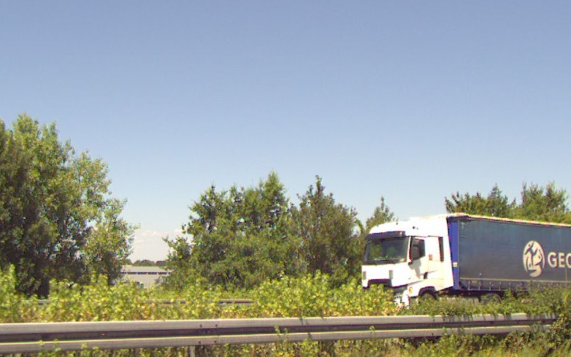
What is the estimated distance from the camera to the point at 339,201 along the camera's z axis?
42.8m

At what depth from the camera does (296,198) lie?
41.1m

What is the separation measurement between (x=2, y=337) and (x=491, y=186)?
145 feet

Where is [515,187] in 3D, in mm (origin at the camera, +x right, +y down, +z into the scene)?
(17430, 810, 57867)

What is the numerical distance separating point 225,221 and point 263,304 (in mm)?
29465

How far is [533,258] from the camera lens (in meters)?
32.7

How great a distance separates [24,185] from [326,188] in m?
17.8

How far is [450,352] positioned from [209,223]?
32.7 m

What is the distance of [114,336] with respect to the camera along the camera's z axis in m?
7.75

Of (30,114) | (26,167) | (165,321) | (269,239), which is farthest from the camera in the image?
(269,239)

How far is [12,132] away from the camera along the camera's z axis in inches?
1288

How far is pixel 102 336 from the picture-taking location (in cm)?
768

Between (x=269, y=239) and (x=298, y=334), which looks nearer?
(x=298, y=334)

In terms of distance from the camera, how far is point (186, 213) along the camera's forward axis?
42228mm

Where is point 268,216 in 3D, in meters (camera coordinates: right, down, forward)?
(-1.04, 2.07, 41.01)

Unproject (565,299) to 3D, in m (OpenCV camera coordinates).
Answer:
(4.73, 2.01, 12.76)

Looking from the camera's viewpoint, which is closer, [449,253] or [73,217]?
[449,253]

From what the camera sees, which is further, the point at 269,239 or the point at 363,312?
the point at 269,239

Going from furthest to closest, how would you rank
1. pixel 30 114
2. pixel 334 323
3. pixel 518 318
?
pixel 30 114
pixel 518 318
pixel 334 323

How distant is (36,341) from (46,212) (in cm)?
2841

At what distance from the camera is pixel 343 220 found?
4162 cm

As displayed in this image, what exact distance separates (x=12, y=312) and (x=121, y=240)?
28.2m

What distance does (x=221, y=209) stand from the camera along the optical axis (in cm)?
4048
